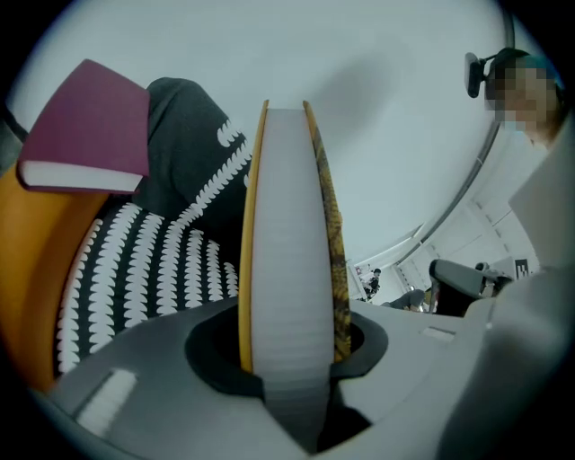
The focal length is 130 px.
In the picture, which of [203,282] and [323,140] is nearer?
[203,282]

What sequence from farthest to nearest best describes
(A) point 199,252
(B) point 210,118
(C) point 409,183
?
1. (C) point 409,183
2. (A) point 199,252
3. (B) point 210,118

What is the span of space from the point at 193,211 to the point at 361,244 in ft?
4.650

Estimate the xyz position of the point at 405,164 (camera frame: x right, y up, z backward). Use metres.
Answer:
(0.627, 0.334, -0.537)

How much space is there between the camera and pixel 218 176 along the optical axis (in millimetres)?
314

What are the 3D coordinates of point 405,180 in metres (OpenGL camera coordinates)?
(0.719, 0.291, -0.636)

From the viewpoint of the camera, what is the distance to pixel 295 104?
286 mm

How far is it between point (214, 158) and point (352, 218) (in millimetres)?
818

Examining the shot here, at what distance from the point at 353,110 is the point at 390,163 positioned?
0.356 meters

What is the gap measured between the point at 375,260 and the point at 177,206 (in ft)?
11.843

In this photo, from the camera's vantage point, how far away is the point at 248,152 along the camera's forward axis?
0.325m

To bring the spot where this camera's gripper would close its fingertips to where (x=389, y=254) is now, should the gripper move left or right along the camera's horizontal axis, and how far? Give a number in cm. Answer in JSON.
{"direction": "right", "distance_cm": 262.3}

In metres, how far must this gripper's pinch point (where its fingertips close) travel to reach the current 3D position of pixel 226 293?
0.340

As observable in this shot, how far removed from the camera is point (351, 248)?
1.279 metres

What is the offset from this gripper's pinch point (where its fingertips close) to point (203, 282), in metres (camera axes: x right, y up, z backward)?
(-0.230, -0.093, -0.208)

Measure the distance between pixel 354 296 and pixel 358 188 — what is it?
137.8 centimetres

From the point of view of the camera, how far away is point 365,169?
0.519 metres

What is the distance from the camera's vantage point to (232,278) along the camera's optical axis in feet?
1.345

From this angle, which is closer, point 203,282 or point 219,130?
point 219,130

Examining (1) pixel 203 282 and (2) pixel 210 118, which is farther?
(1) pixel 203 282

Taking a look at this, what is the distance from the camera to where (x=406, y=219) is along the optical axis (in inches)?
44.23

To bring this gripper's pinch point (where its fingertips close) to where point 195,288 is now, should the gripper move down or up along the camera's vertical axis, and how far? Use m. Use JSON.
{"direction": "down", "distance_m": 0.100}

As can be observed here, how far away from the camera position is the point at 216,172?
0.305 m

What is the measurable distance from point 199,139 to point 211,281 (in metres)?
0.363

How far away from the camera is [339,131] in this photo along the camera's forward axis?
14.55 inches

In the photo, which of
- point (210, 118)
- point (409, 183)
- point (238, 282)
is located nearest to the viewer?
point (210, 118)

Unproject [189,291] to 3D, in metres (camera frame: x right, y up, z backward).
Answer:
(-0.237, -0.155, -0.271)
